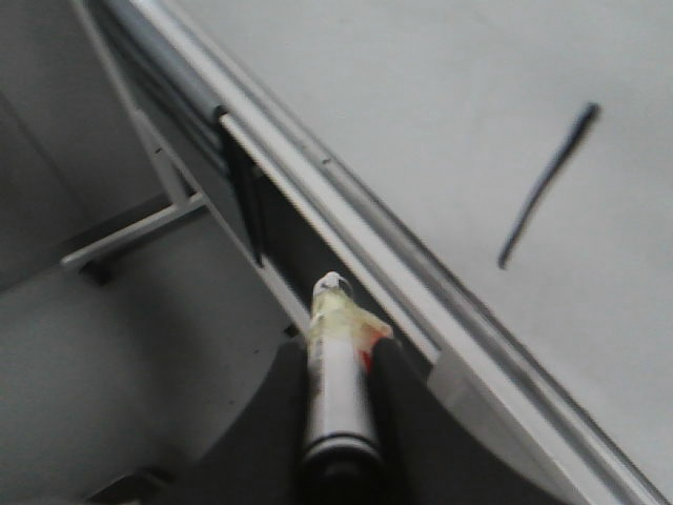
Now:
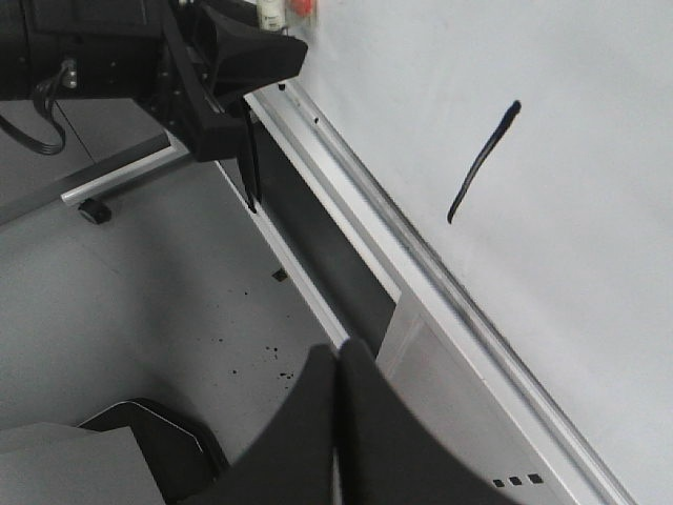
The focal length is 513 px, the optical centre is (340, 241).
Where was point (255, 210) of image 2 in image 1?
[261, 265]
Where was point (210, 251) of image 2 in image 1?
[217, 309]
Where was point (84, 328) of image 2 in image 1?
[86, 399]
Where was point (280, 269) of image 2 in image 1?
[291, 325]
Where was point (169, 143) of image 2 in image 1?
[171, 202]
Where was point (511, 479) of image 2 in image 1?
out of view
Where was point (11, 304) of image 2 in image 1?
[9, 377]
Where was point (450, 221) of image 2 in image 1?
[502, 266]
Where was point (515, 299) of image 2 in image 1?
[598, 361]
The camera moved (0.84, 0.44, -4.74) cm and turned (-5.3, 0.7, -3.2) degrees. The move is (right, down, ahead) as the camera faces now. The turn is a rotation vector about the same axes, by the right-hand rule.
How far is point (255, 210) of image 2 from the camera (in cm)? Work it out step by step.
In image 1: (261, 265)
Lens distortion: small
Corrected for the turn = (261, 265) rotated by (5.3, -0.7, 3.2) degrees = (255, 213)
Disparity in y = 213 - 210 = 3 px, too small to triangulate
Depth by eye ~ 75.8 cm
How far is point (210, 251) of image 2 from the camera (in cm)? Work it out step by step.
In image 1: (217, 309)
Lens distortion: small
Corrected for the turn = (217, 309) rotated by (5.3, -0.7, 3.2) degrees = (209, 254)
Disparity in y = 254 - 251 = 3 px, too small to triangulate
Depth by eye ~ 124.9 cm
